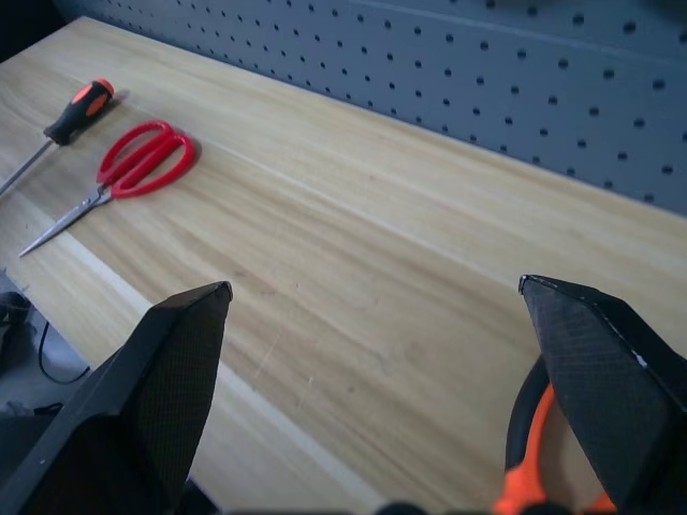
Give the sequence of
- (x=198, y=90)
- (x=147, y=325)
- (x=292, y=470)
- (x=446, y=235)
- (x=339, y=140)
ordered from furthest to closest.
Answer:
(x=198, y=90)
(x=339, y=140)
(x=446, y=235)
(x=292, y=470)
(x=147, y=325)

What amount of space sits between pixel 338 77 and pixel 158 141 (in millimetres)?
176

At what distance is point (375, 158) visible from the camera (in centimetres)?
33.7

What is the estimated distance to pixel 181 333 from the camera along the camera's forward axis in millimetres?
75

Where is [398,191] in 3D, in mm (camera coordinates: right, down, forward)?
(44, -49, 315)

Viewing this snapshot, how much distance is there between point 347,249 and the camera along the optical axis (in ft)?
0.959

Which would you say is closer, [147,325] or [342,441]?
[147,325]

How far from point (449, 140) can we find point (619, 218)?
134 millimetres

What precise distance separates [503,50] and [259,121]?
0.712 feet

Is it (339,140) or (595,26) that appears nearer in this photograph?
(595,26)

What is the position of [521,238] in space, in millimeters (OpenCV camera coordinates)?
(120, -12, 277)

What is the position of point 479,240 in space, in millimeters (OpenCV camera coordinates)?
(93, -11, 281)

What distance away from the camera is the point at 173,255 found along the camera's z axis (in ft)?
1.024

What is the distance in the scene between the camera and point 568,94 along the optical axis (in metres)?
0.266

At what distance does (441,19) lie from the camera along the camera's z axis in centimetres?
28.6

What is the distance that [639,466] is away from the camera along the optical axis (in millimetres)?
66

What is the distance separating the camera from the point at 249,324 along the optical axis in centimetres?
27.1

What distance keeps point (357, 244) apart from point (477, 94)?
142 mm

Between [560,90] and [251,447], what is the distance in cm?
28.8

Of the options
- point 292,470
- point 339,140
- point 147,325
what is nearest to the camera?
point 147,325

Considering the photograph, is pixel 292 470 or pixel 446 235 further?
pixel 446 235

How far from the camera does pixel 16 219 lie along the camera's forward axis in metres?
0.364

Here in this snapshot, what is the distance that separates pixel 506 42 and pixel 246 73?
27.6 cm
